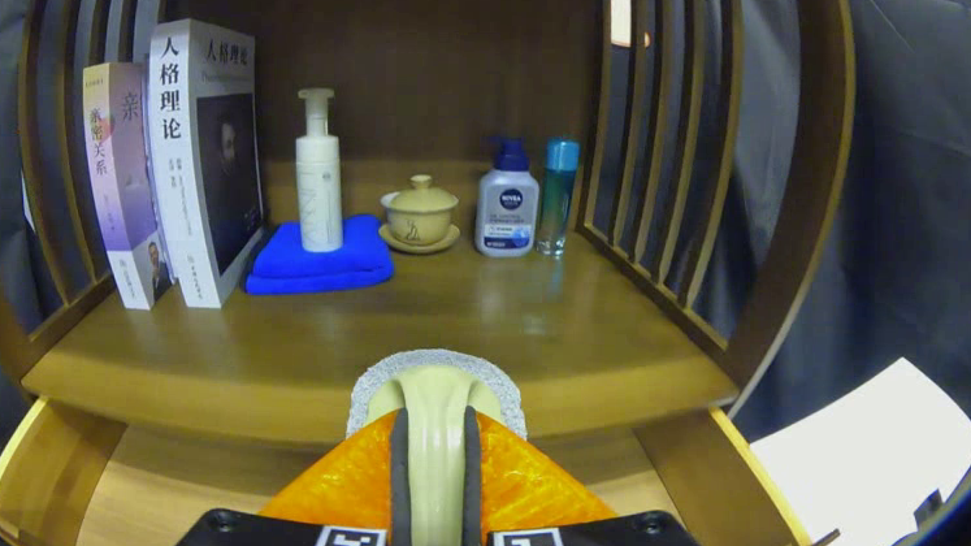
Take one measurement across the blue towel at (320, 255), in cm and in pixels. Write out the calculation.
Actual size ≈ 12.1 cm
Edges: (253, 263), (388, 247)
Size in the image = sqrt((388 - 253)^2 + (263 - 247)^2) = 136 px
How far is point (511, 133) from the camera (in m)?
0.473
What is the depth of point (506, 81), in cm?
44.6
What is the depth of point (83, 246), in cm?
27.0
